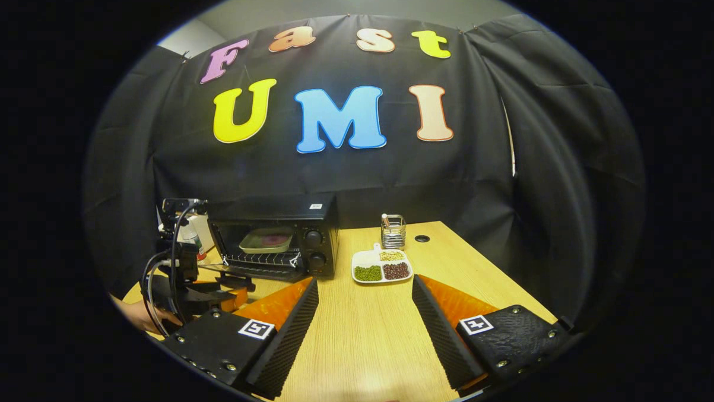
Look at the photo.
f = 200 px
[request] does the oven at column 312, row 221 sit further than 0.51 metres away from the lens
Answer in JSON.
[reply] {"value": false}
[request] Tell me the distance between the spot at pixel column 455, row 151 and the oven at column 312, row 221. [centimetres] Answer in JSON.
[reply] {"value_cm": 62.9}
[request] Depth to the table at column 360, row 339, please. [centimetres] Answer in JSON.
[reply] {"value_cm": 25.0}
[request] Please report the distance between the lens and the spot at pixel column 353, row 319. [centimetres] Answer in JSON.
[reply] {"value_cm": 30.9}
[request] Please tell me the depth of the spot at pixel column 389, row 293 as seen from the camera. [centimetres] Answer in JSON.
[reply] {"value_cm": 38.6}
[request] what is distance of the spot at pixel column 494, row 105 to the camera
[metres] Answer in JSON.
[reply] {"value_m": 0.589}
